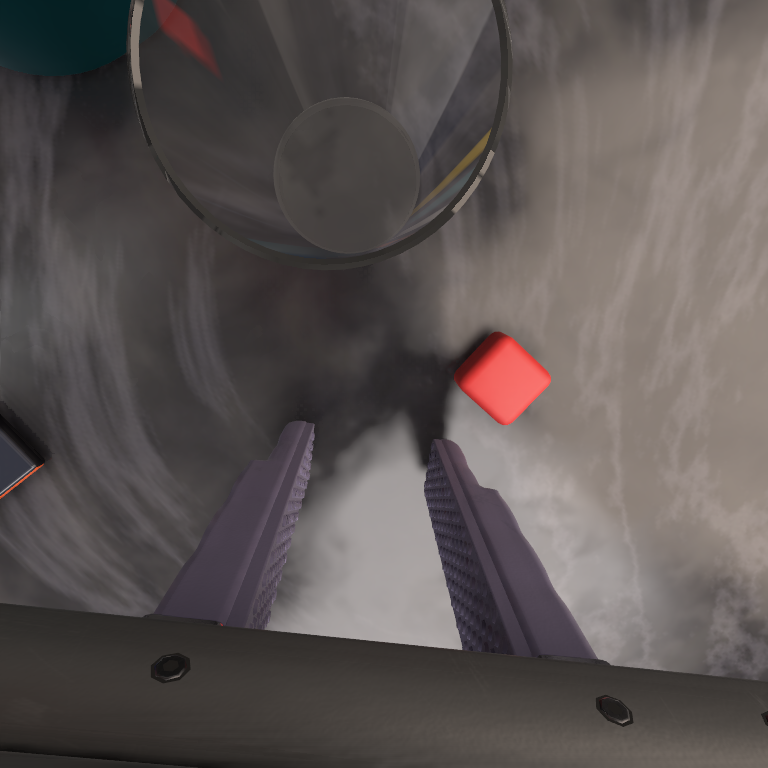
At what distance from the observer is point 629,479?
0.737 ft

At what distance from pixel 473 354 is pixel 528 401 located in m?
0.029

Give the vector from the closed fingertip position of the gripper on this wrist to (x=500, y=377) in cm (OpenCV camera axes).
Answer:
(5.0, -3.3, -1.4)

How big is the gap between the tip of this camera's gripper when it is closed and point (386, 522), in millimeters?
39

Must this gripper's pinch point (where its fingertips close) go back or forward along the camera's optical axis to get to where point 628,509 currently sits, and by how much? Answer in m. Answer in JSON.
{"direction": "forward", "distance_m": 0.022}

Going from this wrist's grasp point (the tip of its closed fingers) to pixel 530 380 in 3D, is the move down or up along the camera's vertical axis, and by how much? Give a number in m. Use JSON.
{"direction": "up", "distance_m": 0.032}

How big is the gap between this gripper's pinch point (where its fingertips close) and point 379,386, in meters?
0.030

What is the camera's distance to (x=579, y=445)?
220 mm

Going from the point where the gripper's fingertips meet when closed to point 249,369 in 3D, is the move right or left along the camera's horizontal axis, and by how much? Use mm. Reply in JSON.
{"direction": "left", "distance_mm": 50}

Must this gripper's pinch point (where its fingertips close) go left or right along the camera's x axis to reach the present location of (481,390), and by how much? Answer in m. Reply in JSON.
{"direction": "right", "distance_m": 0.043}

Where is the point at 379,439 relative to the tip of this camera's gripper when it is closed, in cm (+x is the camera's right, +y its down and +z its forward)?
(0.4, -0.6, 1.1)

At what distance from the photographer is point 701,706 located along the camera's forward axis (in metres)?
0.070

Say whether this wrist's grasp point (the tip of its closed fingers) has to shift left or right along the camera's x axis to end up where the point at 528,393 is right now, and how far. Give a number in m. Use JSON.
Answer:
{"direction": "right", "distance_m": 0.062}

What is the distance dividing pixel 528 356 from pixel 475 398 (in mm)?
26

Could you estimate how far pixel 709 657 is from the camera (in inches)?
9.75

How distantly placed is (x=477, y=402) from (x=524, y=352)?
26 mm

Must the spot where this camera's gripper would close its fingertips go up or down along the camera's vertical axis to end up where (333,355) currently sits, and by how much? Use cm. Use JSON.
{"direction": "up", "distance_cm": 4.2}

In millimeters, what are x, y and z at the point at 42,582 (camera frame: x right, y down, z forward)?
(-156, 91, 228)

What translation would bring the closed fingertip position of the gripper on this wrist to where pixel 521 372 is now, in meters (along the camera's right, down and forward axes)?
(0.058, -0.035, -0.014)

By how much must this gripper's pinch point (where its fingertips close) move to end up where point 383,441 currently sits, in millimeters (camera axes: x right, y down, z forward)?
(5, -5, 11)
